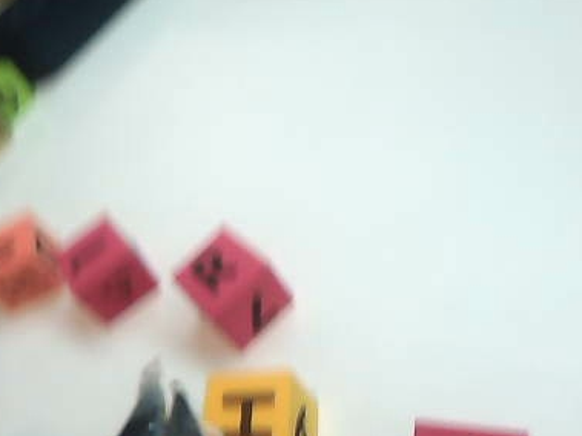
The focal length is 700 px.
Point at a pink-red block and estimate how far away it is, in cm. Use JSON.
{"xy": [228, 280], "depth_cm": 43.7}
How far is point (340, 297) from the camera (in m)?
0.458
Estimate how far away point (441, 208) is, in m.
0.476
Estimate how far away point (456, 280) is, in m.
0.435
